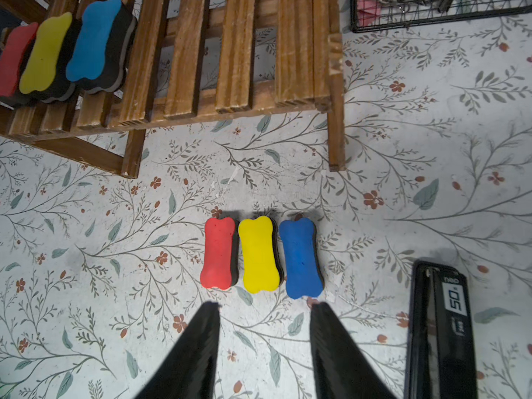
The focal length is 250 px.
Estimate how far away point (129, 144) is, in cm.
35.3
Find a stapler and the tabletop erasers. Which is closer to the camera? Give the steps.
Stapler: pixel (440, 332), depth: about 18.3 cm
Tabletop erasers: pixel (261, 254), depth: about 26.1 cm
Depths: 18.3 < 26.1
Closer to the camera: stapler
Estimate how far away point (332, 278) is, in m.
0.253
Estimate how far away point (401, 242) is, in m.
0.245
